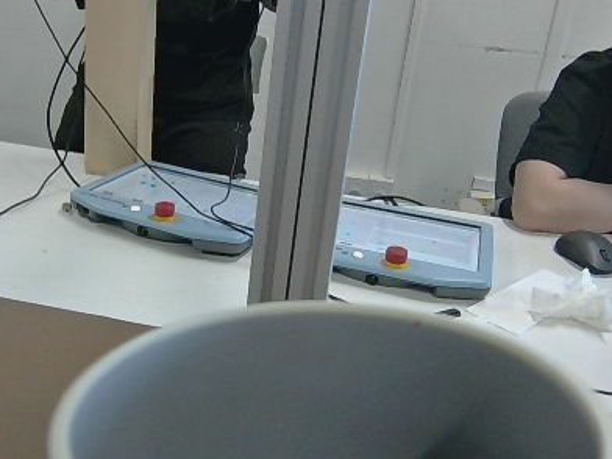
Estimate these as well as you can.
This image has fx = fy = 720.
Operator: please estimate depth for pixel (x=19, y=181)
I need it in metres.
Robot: 1.155 meters
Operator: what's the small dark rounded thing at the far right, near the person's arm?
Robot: it looks like a black computer mouse.
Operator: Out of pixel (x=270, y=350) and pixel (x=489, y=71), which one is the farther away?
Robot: pixel (x=489, y=71)
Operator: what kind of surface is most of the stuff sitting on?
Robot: most of it is on a white tabletop.
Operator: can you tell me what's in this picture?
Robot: two blue-grey touchscreen panels with red buttons lie on a white table behind a metal post, with two people partly visible, a mouse and crumpled tissue to the right, and the rim of a pale round container up close.
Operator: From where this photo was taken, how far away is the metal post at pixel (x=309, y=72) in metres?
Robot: 0.486 meters
